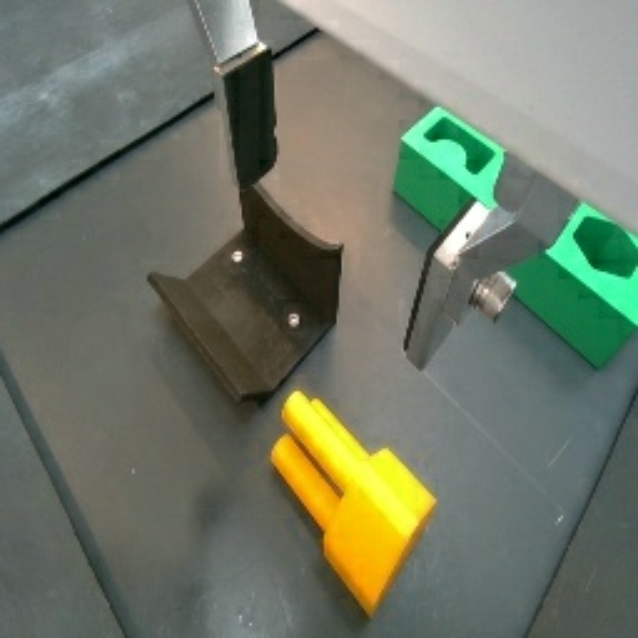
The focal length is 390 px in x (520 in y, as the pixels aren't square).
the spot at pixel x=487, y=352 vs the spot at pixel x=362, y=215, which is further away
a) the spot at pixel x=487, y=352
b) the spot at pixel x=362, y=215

b

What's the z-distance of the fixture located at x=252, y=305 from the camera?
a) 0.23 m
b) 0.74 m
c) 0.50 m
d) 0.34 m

d

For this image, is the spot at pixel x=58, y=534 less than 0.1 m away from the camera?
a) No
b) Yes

a

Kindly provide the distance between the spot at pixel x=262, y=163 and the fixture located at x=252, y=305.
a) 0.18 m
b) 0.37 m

a

